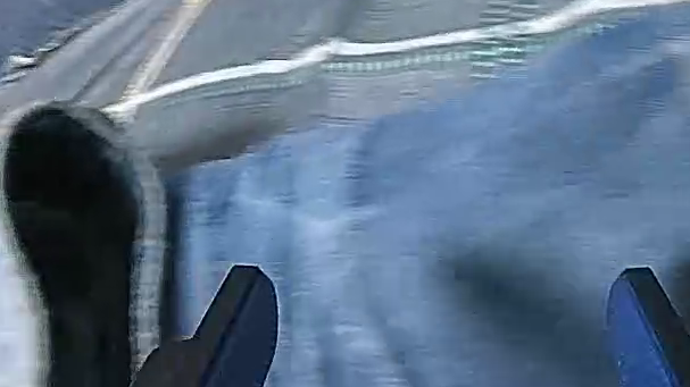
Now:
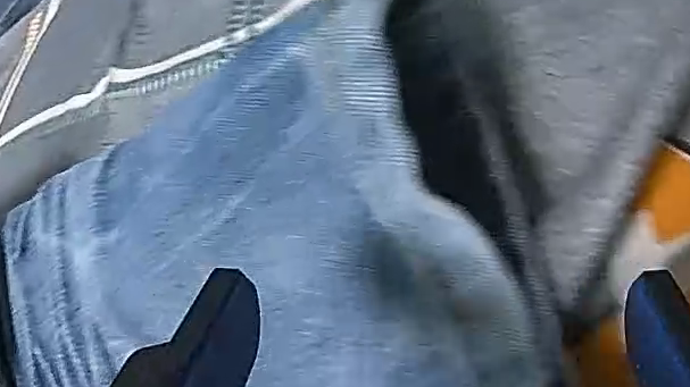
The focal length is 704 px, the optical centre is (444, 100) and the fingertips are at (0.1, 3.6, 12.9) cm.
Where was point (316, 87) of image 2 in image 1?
out of view
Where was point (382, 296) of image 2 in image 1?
out of view
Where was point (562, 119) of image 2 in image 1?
out of view
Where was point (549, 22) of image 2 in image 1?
out of view
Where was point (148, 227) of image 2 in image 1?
[437, 208]
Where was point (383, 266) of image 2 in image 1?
out of view
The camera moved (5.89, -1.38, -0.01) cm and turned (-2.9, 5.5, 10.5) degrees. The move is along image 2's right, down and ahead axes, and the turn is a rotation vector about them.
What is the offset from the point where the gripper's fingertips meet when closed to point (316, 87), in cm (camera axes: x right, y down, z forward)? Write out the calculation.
In image 1: out of view, so can't triangulate
Estimated depth ~ 14.9 cm
Right of the camera = (x - centre x) * depth / focal length = (316 - 444) * 14.9 / 704 = -2.7 cm
Down from the camera = (y - centre y) * depth / focal length = (87 - 100) * 14.9 / 704 = -0.3 cm
Offset = (right, down, depth) - fingertips = (-2.7, -0.3, 14.9) - (0.1, 3.6, 12.9) = (-2.8, -3.9, 2.0) cm
Would the fingertips close on that exact spot? no
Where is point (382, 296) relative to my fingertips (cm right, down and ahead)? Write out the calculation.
In image 1: out of view, so can't triangulate
Estimated depth ~ 13.9 cm
Right of the camera ~ -1.3 cm
Down from the camera ~ 4.0 cm
Offset = (right, down, depth) - fingertips = (-1.3, 4.0, 13.9) - (0.1, 3.6, 12.9) = (-1.4, 0.4, 1.0) cm
Would the fingertips close on that exact spot? maybe
